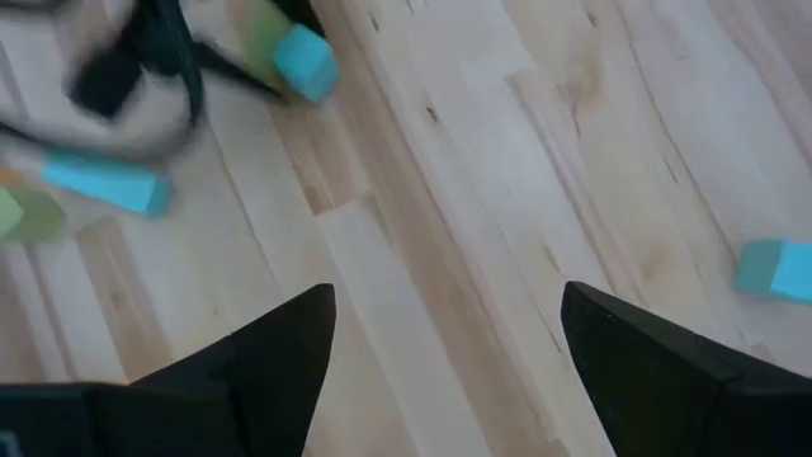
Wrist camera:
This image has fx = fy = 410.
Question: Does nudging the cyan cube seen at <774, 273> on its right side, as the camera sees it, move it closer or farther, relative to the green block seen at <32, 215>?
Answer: closer

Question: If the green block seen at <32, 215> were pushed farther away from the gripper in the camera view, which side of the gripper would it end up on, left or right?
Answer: left

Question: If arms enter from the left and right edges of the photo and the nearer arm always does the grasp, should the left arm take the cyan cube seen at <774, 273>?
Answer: no

